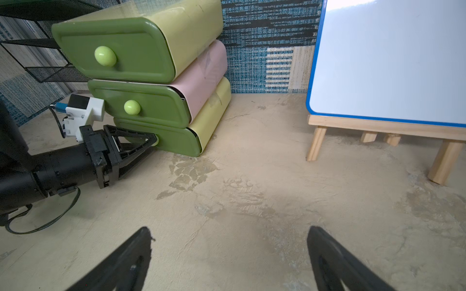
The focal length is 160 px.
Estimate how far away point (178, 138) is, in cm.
31.7
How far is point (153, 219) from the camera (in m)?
0.266
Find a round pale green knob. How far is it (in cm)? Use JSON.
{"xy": [105, 57], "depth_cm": 22.5}
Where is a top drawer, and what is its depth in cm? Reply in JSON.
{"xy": [149, 40], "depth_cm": 20.4}
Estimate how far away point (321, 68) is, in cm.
24.3
